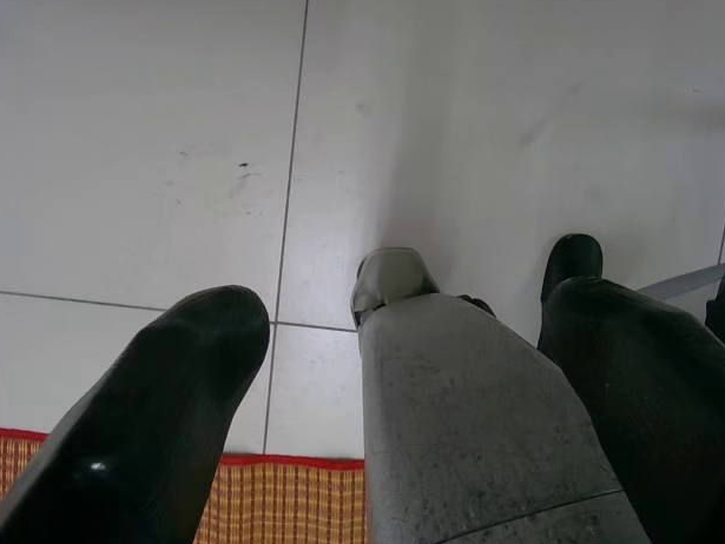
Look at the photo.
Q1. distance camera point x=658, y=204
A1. 62.0 centimeters

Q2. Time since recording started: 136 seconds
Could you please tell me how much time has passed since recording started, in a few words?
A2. 136 seconds

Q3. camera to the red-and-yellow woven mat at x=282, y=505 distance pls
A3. 67.8 centimeters

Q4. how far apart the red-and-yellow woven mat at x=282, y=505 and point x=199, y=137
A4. 51.8 centimeters

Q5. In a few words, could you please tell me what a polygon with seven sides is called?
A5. A heptagon

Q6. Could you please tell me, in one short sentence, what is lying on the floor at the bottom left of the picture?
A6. It is a woven mat with a red edge.

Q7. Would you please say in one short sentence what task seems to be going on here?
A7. No clear task can be seen, as the gripper does not appear to be holding anything.

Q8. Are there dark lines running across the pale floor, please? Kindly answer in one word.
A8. Yes

